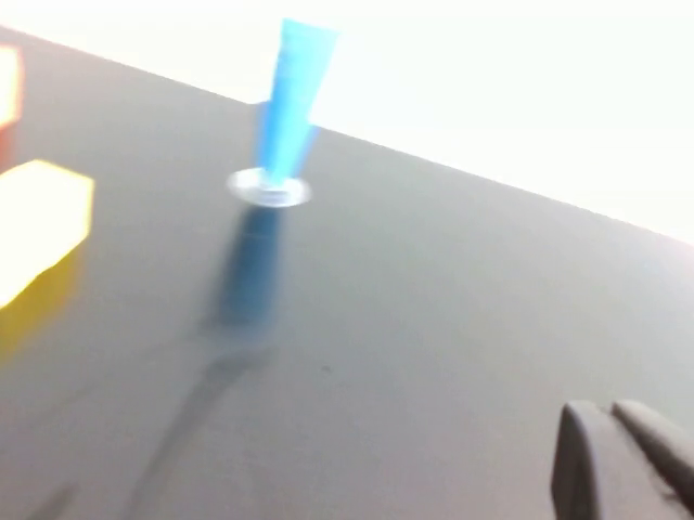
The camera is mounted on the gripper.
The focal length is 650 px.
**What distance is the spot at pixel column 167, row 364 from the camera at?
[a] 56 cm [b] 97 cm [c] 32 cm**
c

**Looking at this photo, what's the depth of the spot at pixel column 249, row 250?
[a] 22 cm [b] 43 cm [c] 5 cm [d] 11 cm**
b

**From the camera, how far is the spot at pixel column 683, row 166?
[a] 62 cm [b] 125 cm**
a

